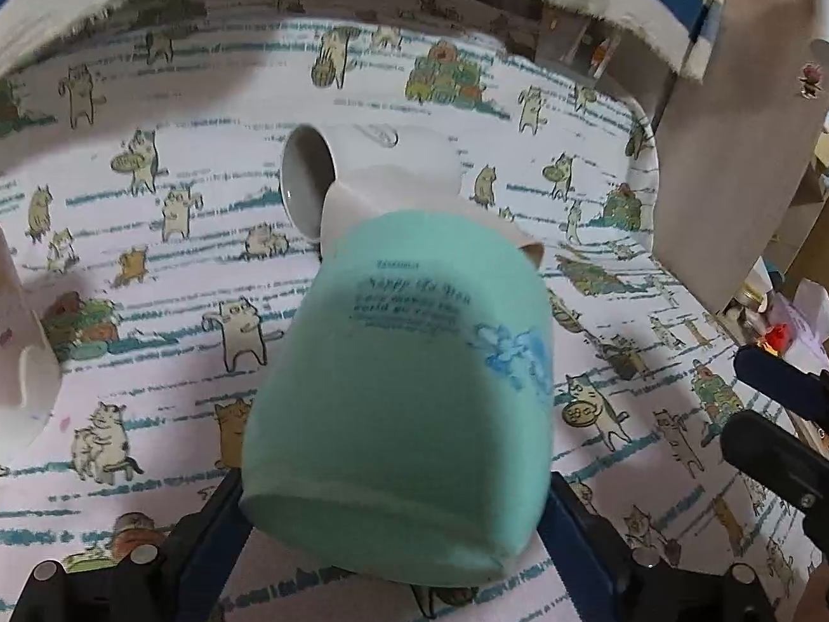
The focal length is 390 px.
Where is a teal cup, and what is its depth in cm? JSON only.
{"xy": [398, 444], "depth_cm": 7.3}
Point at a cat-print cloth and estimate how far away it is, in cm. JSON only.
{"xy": [124, 160], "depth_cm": 20.8}
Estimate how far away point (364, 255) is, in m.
0.102
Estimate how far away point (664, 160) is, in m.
0.347
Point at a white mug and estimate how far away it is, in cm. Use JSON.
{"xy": [317, 157], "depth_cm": 24.2}
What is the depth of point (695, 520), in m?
0.155
